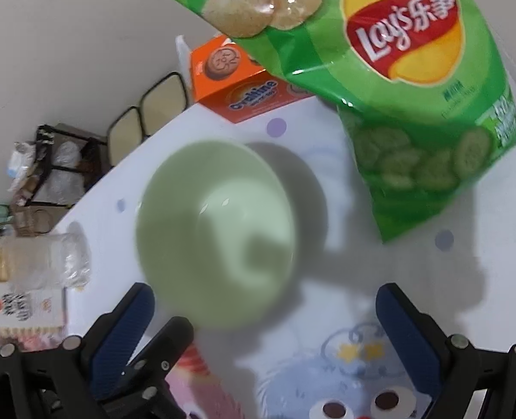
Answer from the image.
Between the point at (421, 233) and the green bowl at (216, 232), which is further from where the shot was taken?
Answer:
The green bowl at (216, 232).
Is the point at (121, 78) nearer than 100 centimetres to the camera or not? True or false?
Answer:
True.
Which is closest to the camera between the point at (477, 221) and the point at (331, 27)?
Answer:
The point at (331, 27).
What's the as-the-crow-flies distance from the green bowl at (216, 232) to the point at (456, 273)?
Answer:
18.7 centimetres.
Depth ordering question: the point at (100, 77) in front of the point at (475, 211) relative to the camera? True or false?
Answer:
False.
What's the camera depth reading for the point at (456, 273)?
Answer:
14.1 centimetres.
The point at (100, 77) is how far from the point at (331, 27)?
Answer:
89.0 centimetres.
